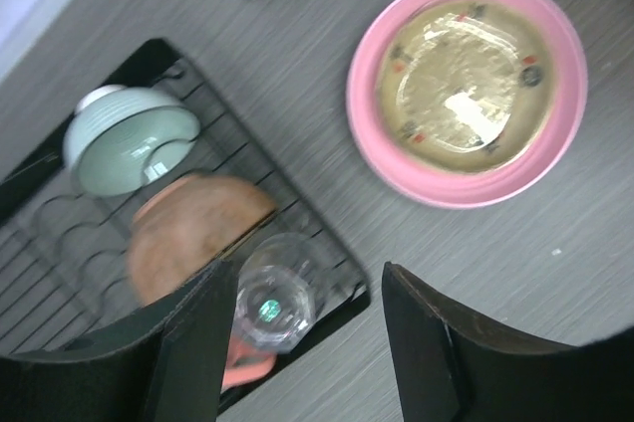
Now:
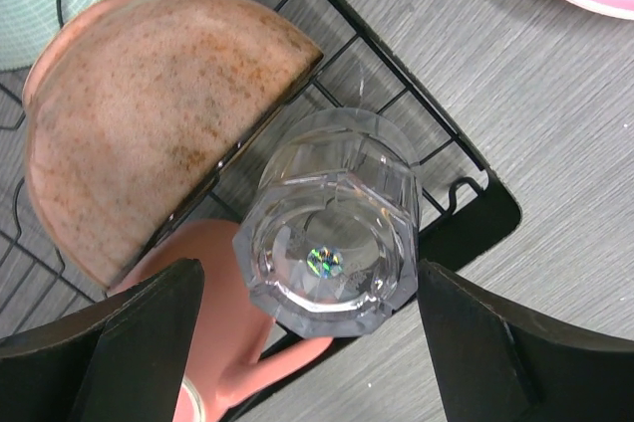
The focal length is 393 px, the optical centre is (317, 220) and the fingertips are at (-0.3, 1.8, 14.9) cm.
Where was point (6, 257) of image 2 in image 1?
[63, 304]
